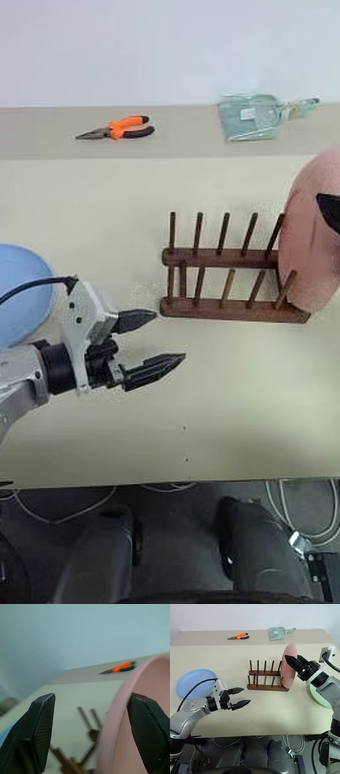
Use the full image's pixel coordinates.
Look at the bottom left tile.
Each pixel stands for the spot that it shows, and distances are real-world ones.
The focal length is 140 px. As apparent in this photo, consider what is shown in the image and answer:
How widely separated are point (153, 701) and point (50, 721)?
6.0 cm

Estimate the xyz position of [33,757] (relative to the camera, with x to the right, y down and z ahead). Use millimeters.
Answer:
(-23, 31, 61)

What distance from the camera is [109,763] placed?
79mm

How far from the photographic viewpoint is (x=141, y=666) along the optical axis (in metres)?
0.110

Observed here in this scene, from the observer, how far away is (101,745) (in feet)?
0.276

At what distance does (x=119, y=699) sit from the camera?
0.094 meters

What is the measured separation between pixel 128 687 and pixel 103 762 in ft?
0.163

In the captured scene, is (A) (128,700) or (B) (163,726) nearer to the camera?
(B) (163,726)

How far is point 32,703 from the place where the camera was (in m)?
0.075

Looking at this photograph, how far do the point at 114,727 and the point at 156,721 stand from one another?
0.083 ft

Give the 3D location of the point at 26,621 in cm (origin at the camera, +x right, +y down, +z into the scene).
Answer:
(-36.9, -42.4, 85.5)

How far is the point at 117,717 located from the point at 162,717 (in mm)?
25

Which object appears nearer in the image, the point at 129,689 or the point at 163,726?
the point at 163,726

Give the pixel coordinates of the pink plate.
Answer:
(142, 678)

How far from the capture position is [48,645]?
0.877 m

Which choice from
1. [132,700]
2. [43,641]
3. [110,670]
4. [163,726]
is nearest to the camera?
[163,726]

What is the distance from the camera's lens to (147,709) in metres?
0.073

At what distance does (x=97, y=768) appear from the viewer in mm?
81
